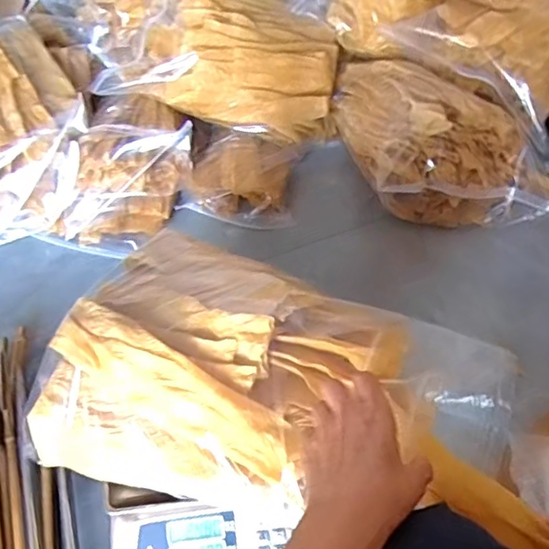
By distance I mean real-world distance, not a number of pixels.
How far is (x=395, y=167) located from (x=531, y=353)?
1.331 ft

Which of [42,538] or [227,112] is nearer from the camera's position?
[42,538]

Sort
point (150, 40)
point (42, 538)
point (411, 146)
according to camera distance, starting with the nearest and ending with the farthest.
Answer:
1. point (42, 538)
2. point (411, 146)
3. point (150, 40)

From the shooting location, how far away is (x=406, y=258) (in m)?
1.111

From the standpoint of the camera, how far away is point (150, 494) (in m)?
0.682

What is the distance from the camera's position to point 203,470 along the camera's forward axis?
22.78 inches

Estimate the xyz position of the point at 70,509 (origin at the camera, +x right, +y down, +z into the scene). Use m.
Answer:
(-0.276, 0.318, 0.769)

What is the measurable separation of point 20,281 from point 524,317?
936 mm

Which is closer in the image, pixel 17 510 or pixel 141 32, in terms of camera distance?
pixel 17 510

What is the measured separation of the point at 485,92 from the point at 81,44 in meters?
0.873

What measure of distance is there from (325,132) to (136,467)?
2.842ft

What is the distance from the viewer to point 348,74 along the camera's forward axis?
4.148ft

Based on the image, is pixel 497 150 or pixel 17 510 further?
pixel 497 150

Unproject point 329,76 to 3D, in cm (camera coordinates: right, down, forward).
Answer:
(11.7, -42.4, 123.0)

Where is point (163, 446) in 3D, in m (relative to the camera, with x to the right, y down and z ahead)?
(-0.119, 0.184, 0.611)

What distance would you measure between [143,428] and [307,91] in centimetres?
83.7

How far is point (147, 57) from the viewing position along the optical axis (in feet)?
3.835

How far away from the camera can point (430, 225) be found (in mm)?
1096

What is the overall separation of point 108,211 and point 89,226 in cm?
4.6

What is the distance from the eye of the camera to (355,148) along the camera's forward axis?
117.6cm

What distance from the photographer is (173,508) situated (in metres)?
0.719

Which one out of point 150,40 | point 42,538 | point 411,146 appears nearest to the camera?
point 42,538

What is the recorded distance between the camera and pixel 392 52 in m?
1.241
